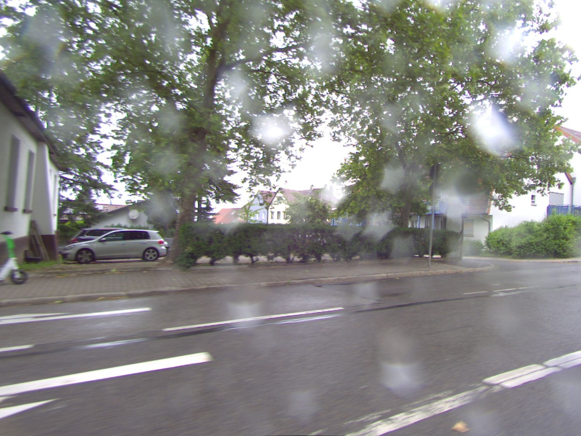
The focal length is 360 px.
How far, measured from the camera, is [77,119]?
490 inches

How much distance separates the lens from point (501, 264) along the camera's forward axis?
13685mm

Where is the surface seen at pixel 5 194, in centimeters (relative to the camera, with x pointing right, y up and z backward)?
(-1043, 83, -1358)

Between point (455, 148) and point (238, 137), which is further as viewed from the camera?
point (455, 148)

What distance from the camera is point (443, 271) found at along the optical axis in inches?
451

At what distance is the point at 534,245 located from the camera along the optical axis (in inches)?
798

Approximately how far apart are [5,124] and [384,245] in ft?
45.1

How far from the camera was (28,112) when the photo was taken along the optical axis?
42.5 feet

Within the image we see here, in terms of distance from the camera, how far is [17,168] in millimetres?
13977

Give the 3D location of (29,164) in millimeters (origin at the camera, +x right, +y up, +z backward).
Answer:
(-11540, 2264, -16400)

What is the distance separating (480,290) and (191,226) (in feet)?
25.6

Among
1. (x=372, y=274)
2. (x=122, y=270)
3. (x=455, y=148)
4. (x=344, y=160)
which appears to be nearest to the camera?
(x=122, y=270)

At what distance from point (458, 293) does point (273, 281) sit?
4.37 meters

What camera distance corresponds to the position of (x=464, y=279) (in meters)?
9.64

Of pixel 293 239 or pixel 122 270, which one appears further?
pixel 293 239

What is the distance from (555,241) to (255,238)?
18.1 metres

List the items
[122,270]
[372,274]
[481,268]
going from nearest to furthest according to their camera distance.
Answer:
[122,270], [372,274], [481,268]

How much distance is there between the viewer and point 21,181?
14761mm

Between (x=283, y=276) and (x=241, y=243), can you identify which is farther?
(x=241, y=243)

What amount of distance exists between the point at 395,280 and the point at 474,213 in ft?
77.1

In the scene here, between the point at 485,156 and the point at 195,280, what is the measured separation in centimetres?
1213

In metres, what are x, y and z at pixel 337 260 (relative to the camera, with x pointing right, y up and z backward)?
(1.73, -1.50, -12.94)

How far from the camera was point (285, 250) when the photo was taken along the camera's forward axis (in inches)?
478
